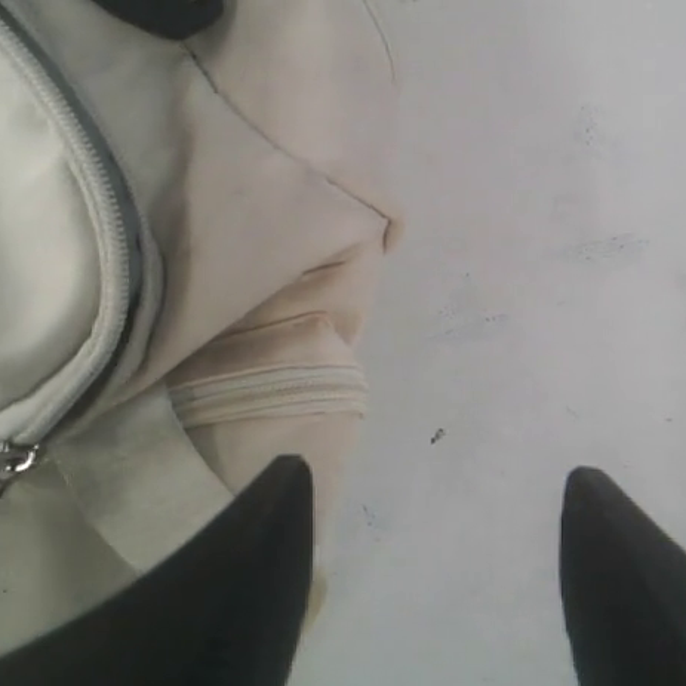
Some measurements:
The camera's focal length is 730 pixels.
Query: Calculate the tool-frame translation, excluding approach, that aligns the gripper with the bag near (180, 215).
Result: 2.3 inches to the left, 1.4 inches up.
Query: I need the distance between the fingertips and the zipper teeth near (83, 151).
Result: 4.5 inches.
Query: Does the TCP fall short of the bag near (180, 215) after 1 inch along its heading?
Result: Yes.
